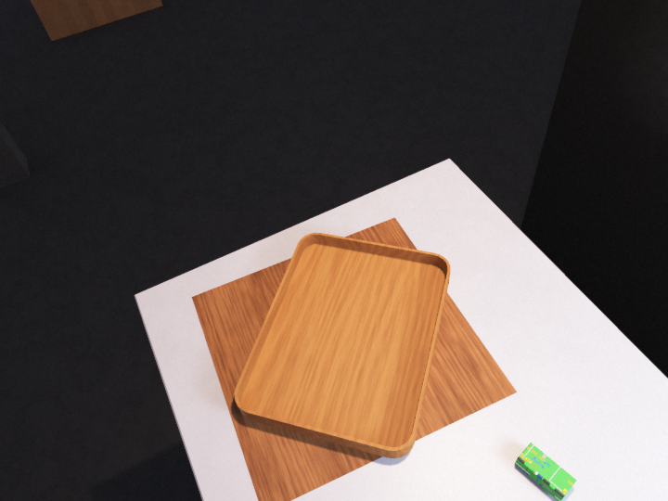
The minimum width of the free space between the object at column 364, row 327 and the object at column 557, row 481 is 107 mm.
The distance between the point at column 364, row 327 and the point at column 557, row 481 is 275 mm.
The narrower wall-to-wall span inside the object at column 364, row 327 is 206 mm.
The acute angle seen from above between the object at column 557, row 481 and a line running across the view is 47°.
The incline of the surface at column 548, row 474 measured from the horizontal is 0°.
